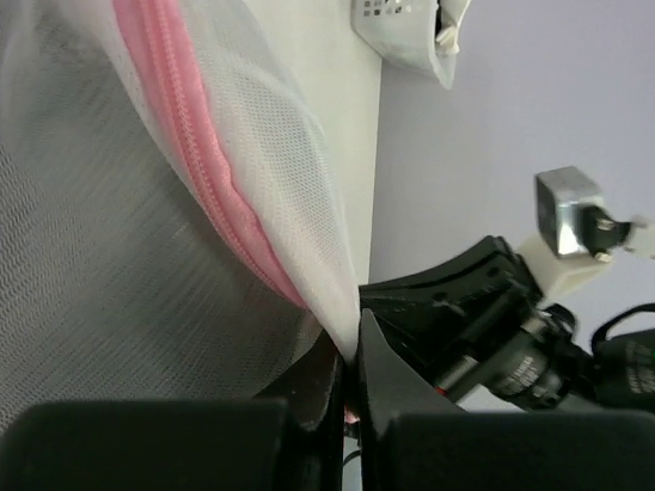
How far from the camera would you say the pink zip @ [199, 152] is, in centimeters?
9.7
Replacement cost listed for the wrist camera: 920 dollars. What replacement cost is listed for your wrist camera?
920 dollars
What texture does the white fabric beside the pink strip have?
A fine mesh
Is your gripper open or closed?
It is closed, with fabric pinched between its fingers.
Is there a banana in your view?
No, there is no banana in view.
